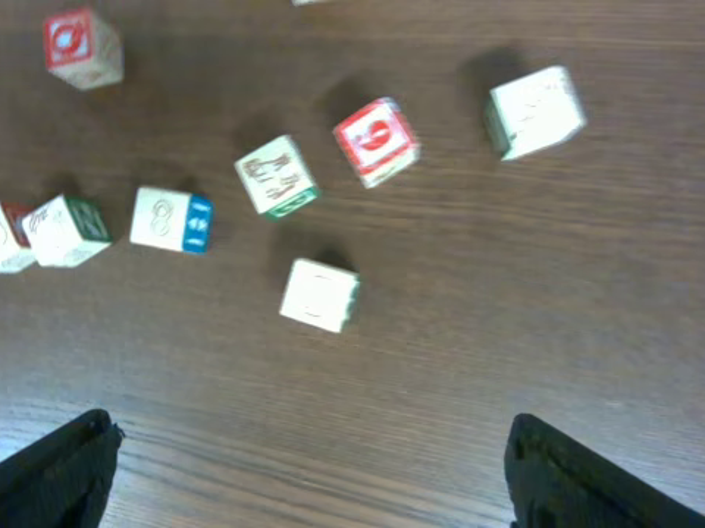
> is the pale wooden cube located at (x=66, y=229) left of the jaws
Yes.
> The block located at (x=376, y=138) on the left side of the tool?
No.
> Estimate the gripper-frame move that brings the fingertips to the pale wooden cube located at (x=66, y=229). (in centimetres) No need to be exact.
Left: 14 centimetres, then down: 2 centimetres, then forward: 18 centimetres.
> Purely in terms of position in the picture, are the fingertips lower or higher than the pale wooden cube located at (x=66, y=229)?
Lower.
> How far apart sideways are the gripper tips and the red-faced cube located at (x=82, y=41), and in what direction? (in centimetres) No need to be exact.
Left: 13 centimetres.
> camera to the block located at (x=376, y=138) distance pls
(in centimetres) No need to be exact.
Approximately 23 centimetres.
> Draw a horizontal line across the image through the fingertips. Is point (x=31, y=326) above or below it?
Above.
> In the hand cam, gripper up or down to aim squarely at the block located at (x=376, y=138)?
Up.
